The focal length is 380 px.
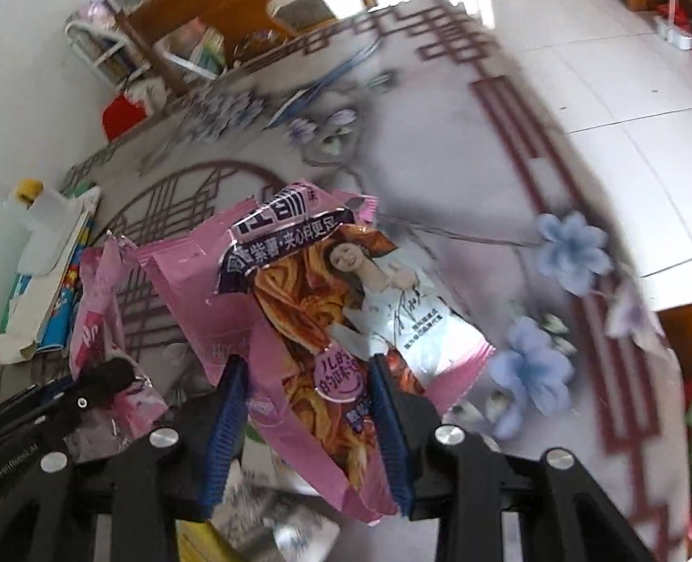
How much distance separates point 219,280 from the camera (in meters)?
0.122

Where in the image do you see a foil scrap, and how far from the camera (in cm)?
(285, 536), 16.7 cm

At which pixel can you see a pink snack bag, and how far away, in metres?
[328, 301], 0.125 metres

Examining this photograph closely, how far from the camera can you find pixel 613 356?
19.4 centimetres

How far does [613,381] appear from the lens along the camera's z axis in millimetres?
188

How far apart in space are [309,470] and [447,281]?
0.182 meters

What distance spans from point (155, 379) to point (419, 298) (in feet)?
0.952

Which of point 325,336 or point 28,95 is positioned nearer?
point 325,336

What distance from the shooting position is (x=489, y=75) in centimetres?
34.1

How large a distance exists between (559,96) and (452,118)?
1307 millimetres

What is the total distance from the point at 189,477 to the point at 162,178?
0.507 m

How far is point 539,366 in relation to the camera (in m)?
0.212

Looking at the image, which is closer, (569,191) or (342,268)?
(342,268)

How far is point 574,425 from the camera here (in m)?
0.187

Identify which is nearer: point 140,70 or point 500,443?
point 500,443

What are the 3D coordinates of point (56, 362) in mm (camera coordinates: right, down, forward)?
(-385, 115, 394)

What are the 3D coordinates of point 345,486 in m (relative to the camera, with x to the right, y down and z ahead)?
(0.001, 0.065, 0.108)

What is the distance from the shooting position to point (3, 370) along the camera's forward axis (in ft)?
1.508

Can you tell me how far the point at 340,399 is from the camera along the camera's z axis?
0.375 ft
